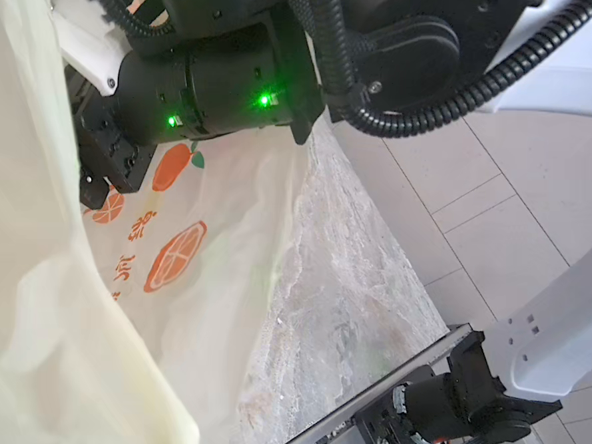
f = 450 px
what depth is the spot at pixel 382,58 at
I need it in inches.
7.4
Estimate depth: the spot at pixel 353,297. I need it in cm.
65.9
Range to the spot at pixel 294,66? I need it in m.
0.185
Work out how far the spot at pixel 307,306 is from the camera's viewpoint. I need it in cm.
57.0
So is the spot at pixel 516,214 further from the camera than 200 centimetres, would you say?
No.
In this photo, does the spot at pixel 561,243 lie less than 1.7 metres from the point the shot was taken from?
Yes.
